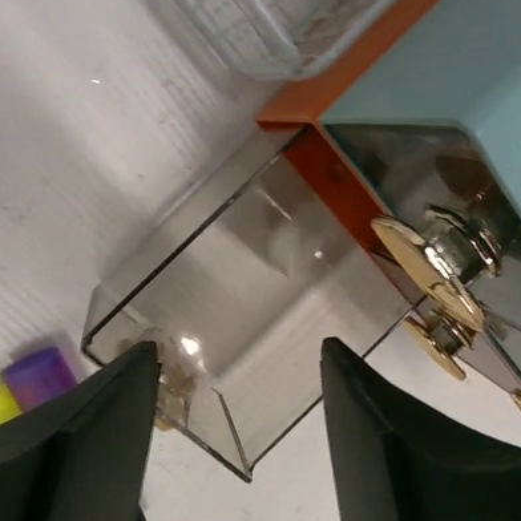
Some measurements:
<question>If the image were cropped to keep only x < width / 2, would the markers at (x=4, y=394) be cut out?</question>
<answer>No.</answer>
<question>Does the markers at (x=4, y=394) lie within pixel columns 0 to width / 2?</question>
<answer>Yes.</answer>
